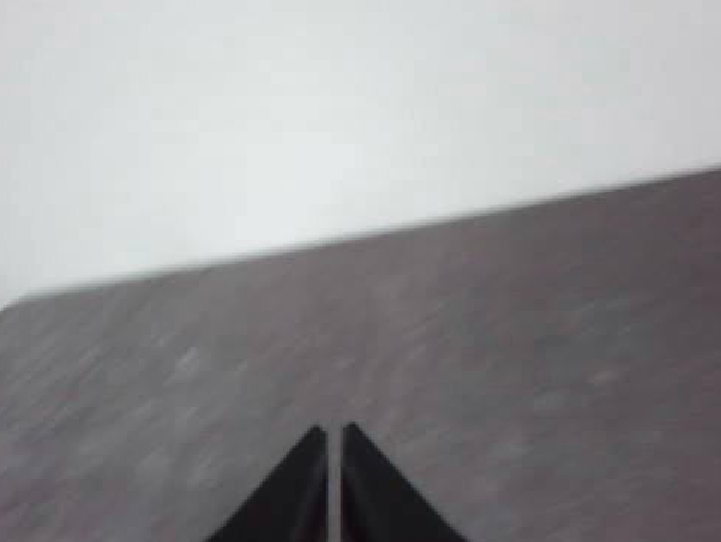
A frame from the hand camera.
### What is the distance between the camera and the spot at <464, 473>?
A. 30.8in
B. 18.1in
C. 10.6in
B. 18.1in

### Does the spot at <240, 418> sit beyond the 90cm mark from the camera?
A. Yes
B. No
B. No

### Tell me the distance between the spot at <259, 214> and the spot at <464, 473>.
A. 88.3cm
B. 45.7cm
B. 45.7cm

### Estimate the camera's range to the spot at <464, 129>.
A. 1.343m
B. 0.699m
B. 0.699m

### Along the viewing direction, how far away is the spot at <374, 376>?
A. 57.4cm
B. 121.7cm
A. 57.4cm

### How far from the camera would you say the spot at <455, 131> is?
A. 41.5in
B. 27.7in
B. 27.7in

